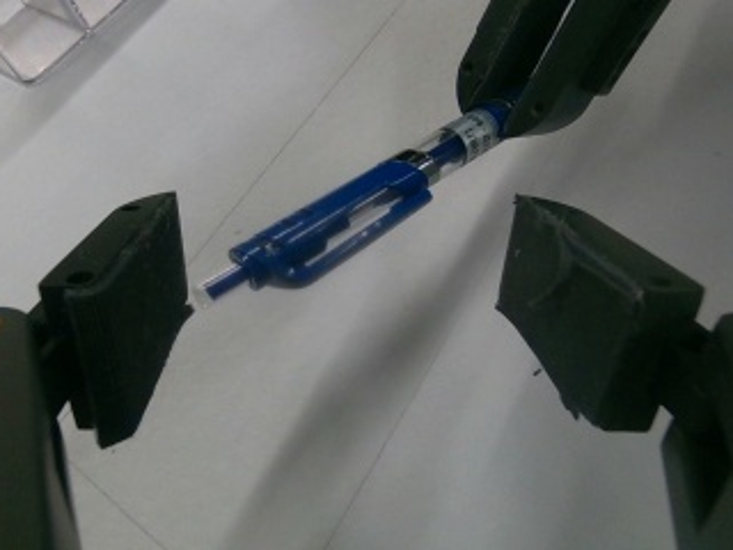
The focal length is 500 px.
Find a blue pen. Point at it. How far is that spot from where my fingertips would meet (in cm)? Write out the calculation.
Where the fingertips would meet: pixel (333, 253), depth ≈ 10.8 cm
Blue pen: pixel (298, 248), depth ≈ 11.0 cm
Ahead = object depth - fingertip depth = 11.0 - 10.8 = 0.2 cm
Right of the fingertips ≈ -0.8 cm
Down from the fingertips ≈ -0.1 cm
Distance = √(ahead² + right² + down²) = √(0.2² + (-0.8)² + (-0.1)²) = 0.8 cm
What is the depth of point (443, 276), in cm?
16.6
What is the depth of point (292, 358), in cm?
16.1
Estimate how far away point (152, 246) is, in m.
0.094
